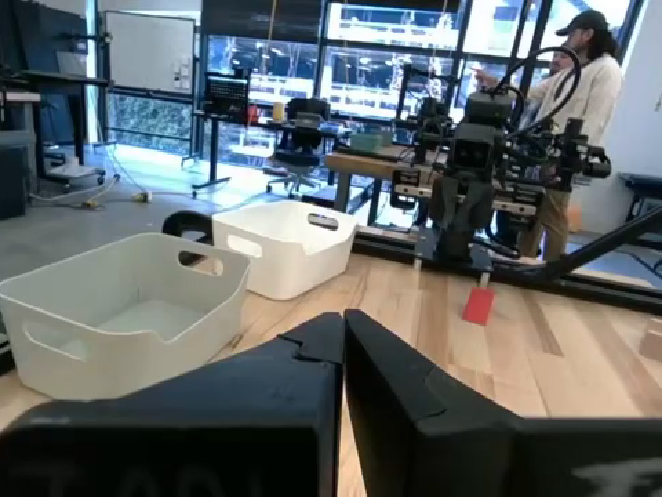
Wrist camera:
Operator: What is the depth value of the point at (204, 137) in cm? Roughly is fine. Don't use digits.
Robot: Four hundred sixty centimetres.
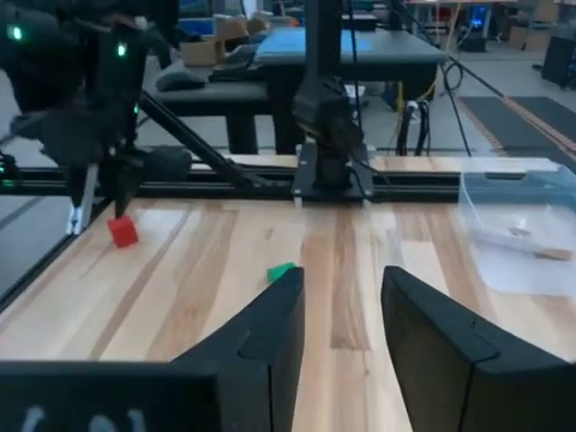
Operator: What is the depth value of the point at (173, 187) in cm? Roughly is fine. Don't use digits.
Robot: Sixty-five centimetres.
